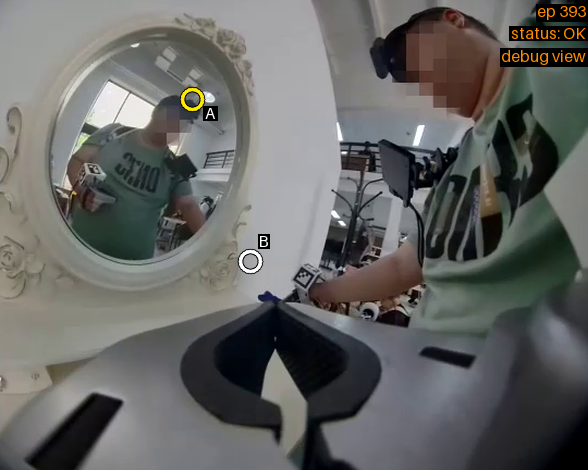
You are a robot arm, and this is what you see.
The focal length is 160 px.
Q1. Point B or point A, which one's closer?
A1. Point A

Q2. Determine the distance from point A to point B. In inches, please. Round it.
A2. About 23 in

